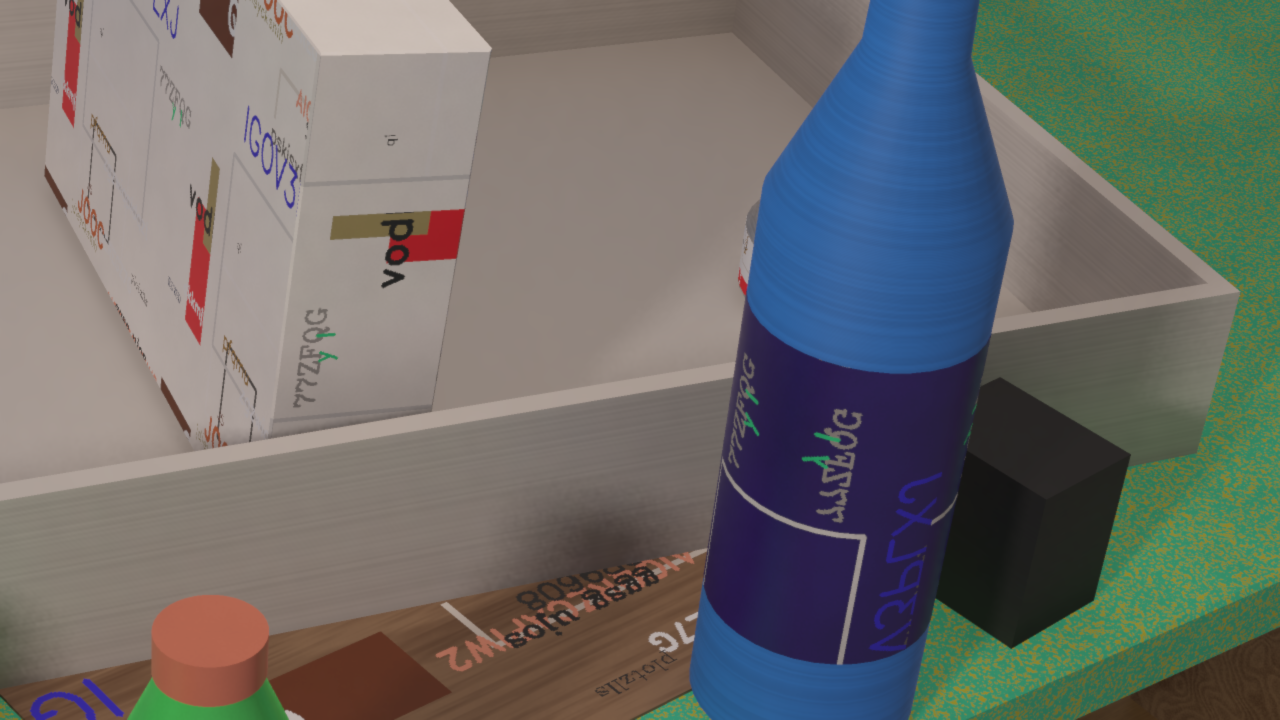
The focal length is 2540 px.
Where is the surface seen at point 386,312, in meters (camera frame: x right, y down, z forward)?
(-0.084, -0.016, 0.845)

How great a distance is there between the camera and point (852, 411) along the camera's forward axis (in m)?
0.756

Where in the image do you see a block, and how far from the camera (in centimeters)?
(1029, 516), 86.6 centimeters

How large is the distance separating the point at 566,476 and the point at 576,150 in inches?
12.84

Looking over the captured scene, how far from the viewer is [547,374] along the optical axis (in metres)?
1.005

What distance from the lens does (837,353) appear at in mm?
748

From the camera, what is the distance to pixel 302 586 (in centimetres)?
84.7

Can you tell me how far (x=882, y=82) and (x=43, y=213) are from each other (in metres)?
0.470

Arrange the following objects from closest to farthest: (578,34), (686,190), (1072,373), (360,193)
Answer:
1. (360,193)
2. (1072,373)
3. (686,190)
4. (578,34)

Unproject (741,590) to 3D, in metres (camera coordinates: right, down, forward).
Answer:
(0.032, 0.073, 0.807)

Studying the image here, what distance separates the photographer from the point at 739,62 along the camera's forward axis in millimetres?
1268

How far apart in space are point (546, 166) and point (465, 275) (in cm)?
10.8

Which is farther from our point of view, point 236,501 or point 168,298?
point 168,298

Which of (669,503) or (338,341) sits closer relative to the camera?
(338,341)

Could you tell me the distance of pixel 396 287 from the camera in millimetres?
841

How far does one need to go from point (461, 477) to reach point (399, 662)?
2.55 inches

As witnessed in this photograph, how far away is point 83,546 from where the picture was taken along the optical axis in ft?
2.622

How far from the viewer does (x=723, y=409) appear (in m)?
0.888
